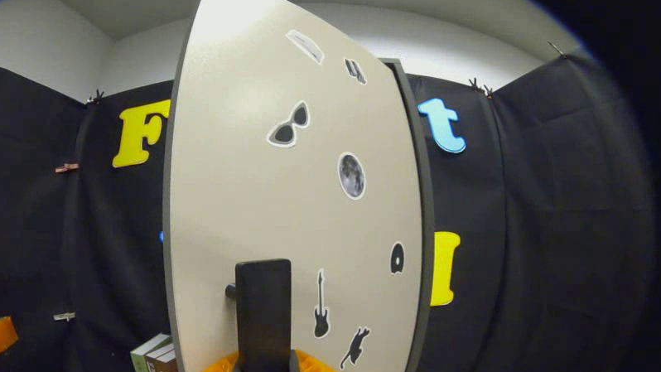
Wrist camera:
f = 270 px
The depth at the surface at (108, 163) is 0.60 m.
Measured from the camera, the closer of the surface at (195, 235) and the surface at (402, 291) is the surface at (195, 235).
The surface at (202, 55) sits 0.14 m from the camera.
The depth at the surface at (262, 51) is 0.18 m.
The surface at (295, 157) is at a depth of 0.18 m.
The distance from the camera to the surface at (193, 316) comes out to 0.10 m.
